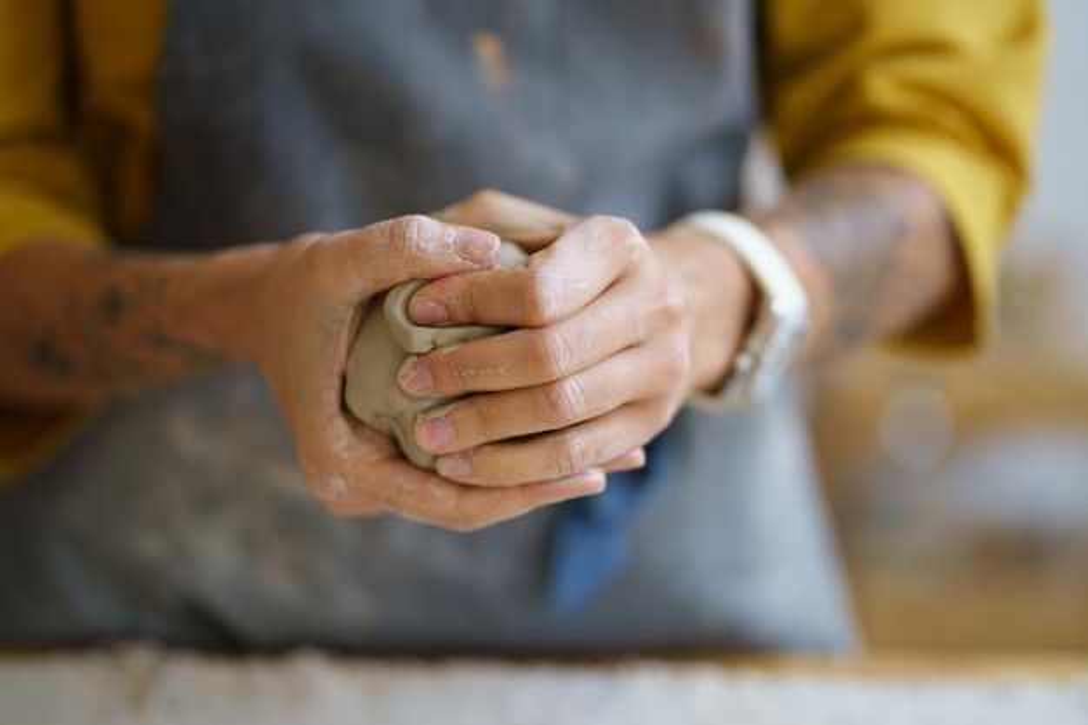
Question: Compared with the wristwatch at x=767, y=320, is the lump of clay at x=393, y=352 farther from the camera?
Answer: No.

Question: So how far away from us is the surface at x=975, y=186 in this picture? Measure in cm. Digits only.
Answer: 71.1

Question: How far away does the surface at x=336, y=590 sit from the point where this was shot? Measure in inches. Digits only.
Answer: 28.8

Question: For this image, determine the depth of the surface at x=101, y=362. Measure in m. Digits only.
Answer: 0.661

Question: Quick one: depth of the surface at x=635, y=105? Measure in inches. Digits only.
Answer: 27.7

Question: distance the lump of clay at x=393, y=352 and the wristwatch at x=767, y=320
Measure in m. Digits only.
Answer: 0.161

